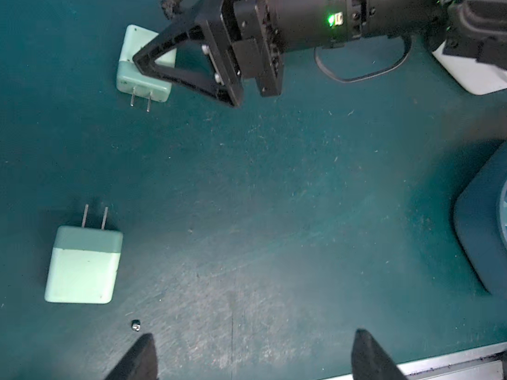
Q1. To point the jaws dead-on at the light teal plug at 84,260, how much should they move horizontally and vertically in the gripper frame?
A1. Left by 0.112 metres and down by 0.065 metres.

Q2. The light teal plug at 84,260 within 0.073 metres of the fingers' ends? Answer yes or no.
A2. No.

